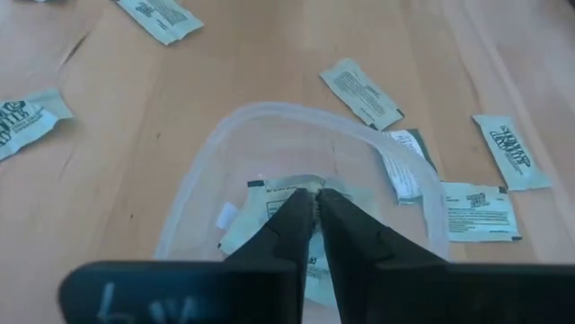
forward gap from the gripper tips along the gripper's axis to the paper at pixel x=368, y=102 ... 108 millimetres
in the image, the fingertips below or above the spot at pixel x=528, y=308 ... above
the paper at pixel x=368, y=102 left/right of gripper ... right
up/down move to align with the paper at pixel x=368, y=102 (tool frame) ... up 23 millimetres
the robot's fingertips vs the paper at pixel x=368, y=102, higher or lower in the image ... lower
